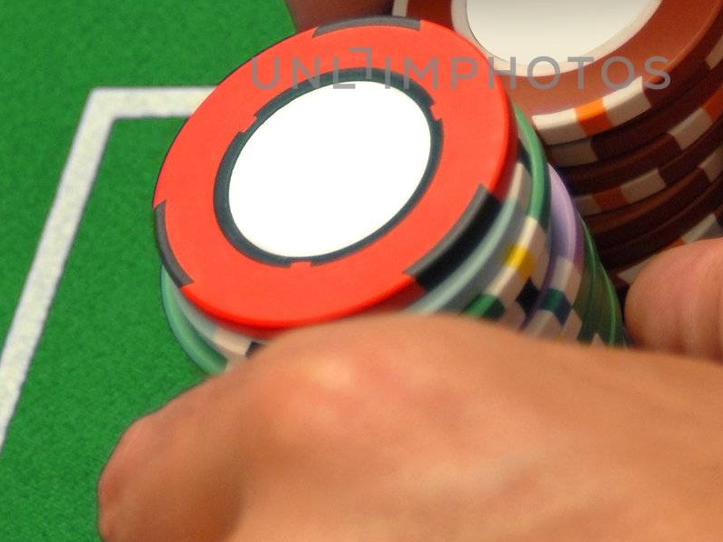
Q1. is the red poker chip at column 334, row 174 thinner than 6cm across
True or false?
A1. true

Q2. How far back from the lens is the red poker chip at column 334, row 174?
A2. 21.7cm

